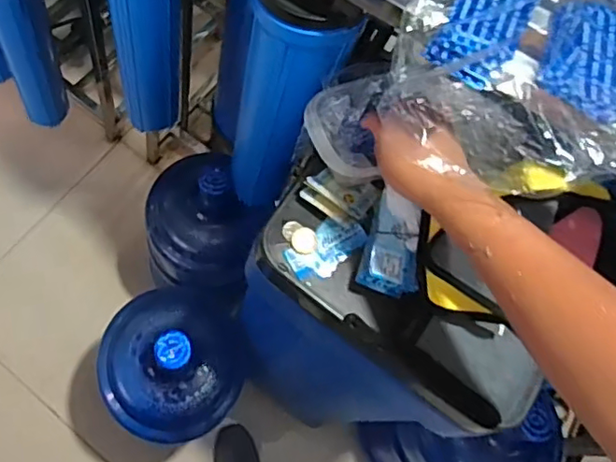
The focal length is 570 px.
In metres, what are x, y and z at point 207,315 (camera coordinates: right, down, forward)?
(-0.185, 0.146, 1.031)

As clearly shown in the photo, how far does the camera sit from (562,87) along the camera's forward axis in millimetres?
469

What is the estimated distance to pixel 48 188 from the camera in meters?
1.587

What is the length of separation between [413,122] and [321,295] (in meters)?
0.230

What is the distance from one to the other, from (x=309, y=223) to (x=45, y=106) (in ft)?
2.779

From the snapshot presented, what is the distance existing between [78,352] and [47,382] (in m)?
0.101

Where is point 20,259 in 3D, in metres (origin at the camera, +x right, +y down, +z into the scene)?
(-0.725, 0.073, 1.354)

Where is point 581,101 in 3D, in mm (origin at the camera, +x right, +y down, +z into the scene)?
(201, -101, 461)

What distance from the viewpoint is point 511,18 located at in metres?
0.472

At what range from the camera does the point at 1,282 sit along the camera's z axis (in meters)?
1.337

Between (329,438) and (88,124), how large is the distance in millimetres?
1015

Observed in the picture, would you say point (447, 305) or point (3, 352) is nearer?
point (447, 305)

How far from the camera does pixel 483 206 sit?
0.492m

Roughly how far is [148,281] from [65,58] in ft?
2.233

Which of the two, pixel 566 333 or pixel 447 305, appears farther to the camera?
pixel 447 305

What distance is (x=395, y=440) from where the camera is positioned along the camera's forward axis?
3.878 feet

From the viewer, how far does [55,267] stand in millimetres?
1386

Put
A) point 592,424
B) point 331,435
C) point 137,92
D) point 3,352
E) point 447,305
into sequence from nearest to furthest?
point 592,424 → point 447,305 → point 137,92 → point 3,352 → point 331,435

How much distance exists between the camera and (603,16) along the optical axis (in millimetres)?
482

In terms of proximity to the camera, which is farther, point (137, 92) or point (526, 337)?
point (137, 92)

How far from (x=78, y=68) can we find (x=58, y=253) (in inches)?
21.63

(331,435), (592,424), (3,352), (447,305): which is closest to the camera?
(592,424)

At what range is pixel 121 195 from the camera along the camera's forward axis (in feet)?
4.663
